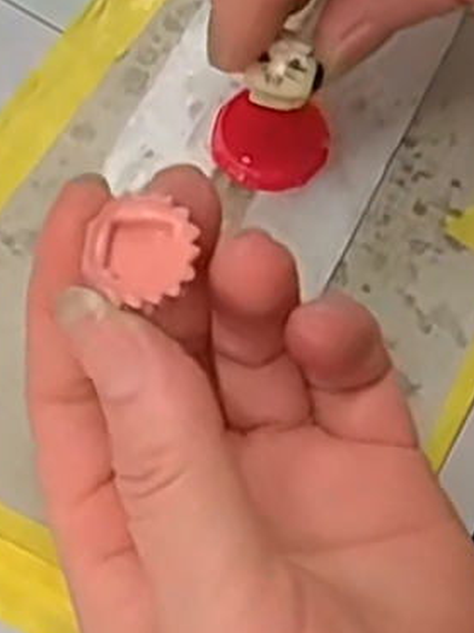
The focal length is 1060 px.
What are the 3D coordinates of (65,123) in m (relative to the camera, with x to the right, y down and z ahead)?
(-0.042, -0.047, 0.255)

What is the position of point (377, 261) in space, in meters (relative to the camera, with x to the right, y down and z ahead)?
(0.033, -0.013, 0.251)

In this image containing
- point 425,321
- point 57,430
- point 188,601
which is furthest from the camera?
point 425,321

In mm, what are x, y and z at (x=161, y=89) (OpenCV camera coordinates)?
(-19, -55, 257)

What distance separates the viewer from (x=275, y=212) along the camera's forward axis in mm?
251

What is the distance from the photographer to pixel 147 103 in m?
0.256

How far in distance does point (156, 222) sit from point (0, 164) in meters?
0.084

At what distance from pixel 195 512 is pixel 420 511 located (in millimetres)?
56

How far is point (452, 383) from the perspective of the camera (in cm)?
24.4

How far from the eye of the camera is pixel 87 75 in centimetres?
25.9

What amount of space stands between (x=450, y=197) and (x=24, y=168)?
0.102m

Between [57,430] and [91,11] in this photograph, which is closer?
[57,430]

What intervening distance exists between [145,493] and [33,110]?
0.120 m

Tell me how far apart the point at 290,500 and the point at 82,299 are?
0.197 feet

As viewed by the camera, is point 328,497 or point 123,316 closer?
point 123,316

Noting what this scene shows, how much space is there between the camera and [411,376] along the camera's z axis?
243mm

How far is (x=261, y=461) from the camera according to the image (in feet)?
0.677

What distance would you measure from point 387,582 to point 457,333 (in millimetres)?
71

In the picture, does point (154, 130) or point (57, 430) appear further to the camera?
point (154, 130)

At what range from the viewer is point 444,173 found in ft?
0.850

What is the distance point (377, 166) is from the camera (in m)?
0.256

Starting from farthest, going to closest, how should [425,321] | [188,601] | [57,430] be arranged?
[425,321] → [57,430] → [188,601]

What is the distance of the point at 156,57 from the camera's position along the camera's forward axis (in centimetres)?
26.2
